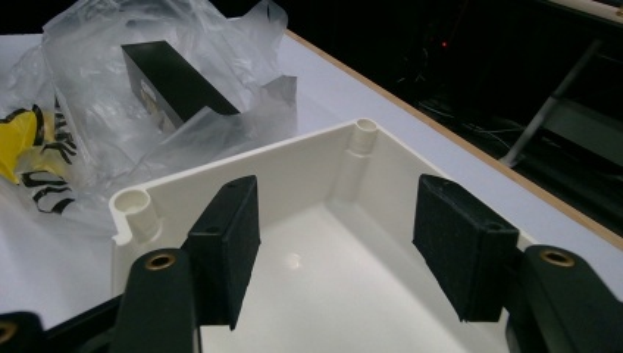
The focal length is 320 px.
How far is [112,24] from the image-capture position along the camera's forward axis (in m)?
0.356

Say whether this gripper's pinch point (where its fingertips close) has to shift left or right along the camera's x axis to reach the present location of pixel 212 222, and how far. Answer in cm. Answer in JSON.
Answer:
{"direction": "left", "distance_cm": 3.2}

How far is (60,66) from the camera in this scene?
0.302m

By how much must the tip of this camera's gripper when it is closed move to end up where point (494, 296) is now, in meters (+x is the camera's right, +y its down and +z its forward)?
(0.033, 0.019, -0.040)

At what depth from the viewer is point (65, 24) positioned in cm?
30.9

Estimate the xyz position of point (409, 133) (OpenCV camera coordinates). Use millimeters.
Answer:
(128, -57, 412)

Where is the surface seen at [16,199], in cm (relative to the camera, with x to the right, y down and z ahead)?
(-22.6, 1.7, 24.4)

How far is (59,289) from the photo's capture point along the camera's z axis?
20.4 cm

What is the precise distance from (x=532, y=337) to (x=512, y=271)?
0.042ft

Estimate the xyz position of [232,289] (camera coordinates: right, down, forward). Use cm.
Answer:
(-1.8, 2.5, 7.2)

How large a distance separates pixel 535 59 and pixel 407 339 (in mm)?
1867

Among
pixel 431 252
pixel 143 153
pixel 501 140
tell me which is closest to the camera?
pixel 431 252

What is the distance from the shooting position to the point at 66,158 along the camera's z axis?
0.256m

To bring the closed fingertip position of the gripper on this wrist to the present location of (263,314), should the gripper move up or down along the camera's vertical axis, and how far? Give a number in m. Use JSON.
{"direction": "down", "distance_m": 0.083}

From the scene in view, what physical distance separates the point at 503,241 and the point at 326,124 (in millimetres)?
339

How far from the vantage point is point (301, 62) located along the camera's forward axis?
0.514 meters

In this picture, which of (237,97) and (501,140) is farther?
(501,140)

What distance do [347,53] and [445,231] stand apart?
1946mm

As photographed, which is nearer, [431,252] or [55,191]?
[431,252]

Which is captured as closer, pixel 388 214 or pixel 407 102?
pixel 388 214

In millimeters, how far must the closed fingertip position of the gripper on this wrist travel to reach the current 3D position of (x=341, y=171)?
168

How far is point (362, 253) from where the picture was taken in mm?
263

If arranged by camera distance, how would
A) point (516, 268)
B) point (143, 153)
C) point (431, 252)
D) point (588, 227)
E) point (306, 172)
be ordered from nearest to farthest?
point (516, 268), point (431, 252), point (306, 172), point (143, 153), point (588, 227)

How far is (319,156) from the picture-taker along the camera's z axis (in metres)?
0.251

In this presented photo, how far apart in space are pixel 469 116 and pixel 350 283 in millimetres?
2032

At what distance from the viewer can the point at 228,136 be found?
0.209m
